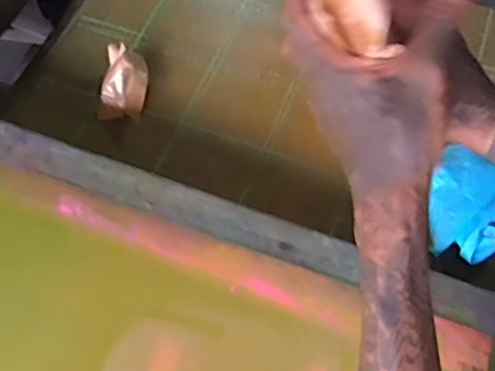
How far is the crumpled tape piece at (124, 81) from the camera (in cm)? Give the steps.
Opposite edges: (121, 42), (108, 119)
Actual size ≈ 9.1 cm
Size in the image = √((121 - 108)² + (119 - 42)²) = 78 px
Focal length ≈ 610 px
Depth = focal length · actual size / size in the image = 610 · 9.1 / 78 = 71.2 cm
